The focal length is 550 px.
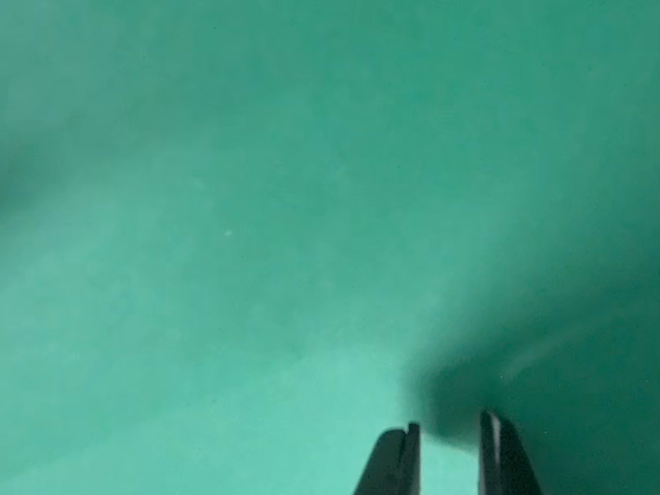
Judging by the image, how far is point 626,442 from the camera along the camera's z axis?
8.2 cm

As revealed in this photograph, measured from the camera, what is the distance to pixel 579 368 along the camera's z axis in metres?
0.083

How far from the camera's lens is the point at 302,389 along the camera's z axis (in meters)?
0.116

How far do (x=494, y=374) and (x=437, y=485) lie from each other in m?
0.027

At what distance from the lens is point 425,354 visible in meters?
0.099

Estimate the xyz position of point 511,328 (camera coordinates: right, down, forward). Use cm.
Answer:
(3.0, 1.2, 8.8)

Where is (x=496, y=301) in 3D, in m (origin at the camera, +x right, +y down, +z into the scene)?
(0.027, 0.008, 0.087)

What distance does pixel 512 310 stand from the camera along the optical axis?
0.086m

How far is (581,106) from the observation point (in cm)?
6.6

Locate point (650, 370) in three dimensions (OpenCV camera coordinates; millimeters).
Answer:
(47, 17, 76)

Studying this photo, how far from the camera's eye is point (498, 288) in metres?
0.086

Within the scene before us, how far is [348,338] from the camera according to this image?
0.348ft

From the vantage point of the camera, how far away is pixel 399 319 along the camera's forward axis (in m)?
0.099

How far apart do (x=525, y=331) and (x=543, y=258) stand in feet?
0.042
